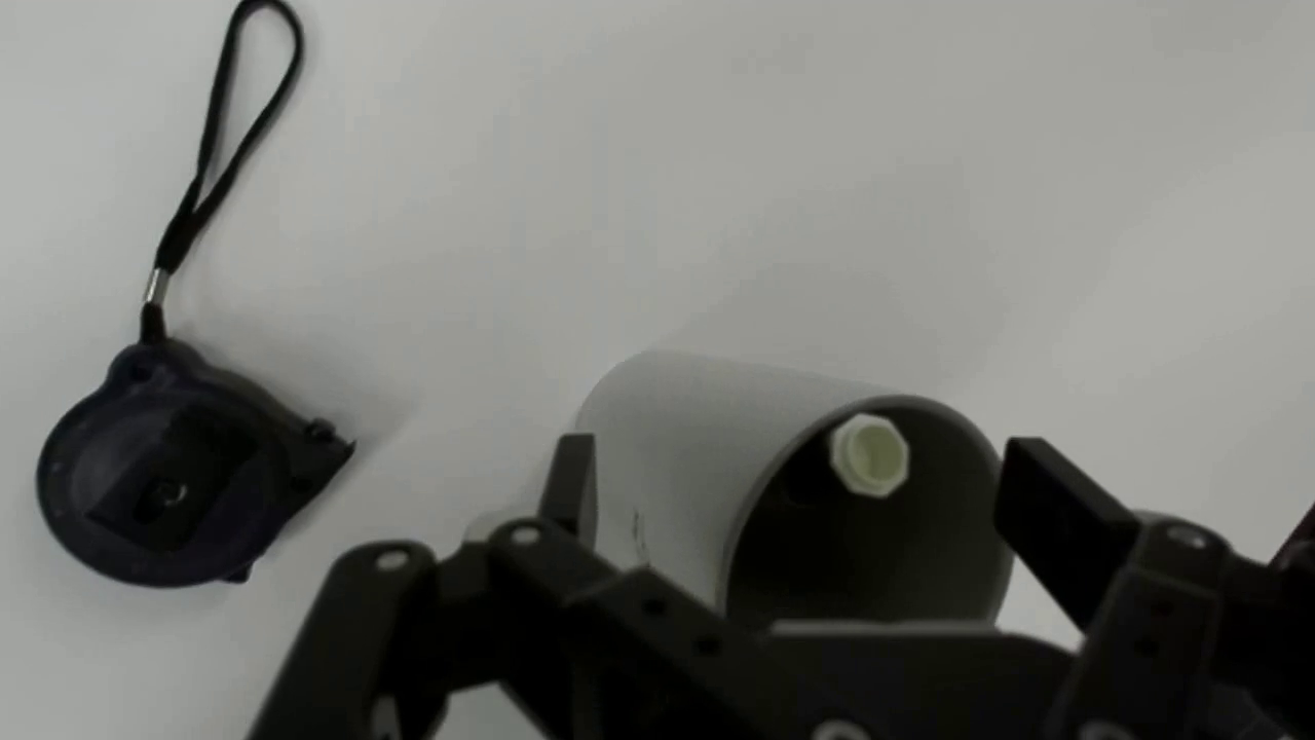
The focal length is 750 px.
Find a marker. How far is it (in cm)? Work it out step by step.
Pixel: (870, 455)
Opposite edges: (844, 422), (895, 490)
Size in the image = sqrt((895 - 844)^2 + (490 - 422)^2) = 85 px
Physical size: about 1.6 cm
Distance = focal length * physical size / size in the image = 750 * 1.6 / 85 = 14.1 cm
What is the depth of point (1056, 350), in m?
0.370
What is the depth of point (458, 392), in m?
0.257
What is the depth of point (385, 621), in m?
0.095
